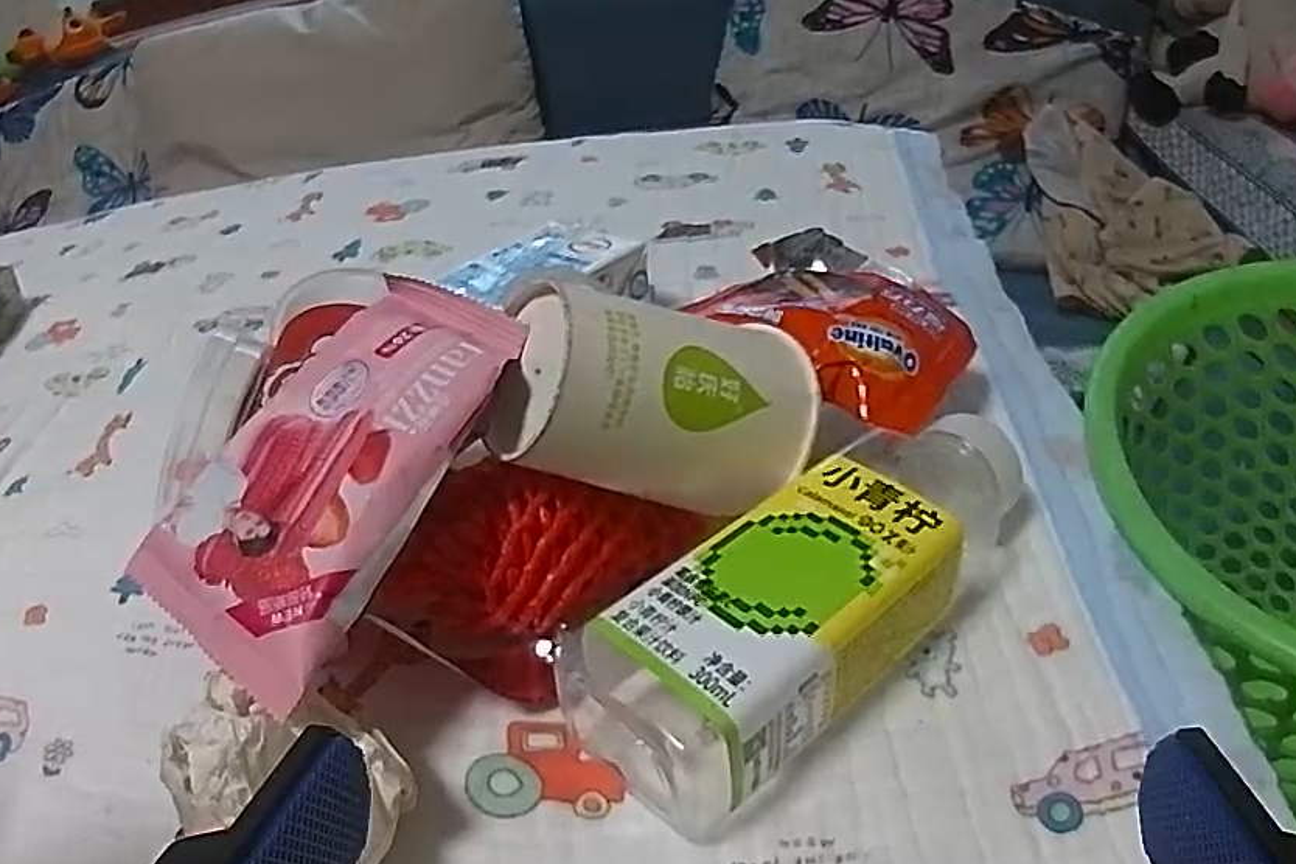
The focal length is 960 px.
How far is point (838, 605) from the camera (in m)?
0.244
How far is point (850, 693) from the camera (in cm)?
25.5
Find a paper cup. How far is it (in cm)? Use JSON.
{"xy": [662, 398], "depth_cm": 26.1}
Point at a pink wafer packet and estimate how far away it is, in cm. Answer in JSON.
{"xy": [328, 491], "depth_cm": 23.6}
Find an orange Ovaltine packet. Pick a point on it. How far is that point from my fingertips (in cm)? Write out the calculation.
Where the fingertips would meet: at (760, 731), depth ≈ 12.9 cm
Orange Ovaltine packet: at (880, 351), depth ≈ 33.5 cm
Ahead = object depth - fingertip depth = 33.5 - 12.9 = 20.6 cm
Right of the fingertips ≈ 4.4 cm
Down from the fingertips ≈ -7.7 cm
Distance = √(ahead² + right² + down²) = √(20.6² + 4.4² + (-7.7)²) = 22.4 cm
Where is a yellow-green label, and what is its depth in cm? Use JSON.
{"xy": [787, 616], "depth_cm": 24.0}
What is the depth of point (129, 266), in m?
0.563
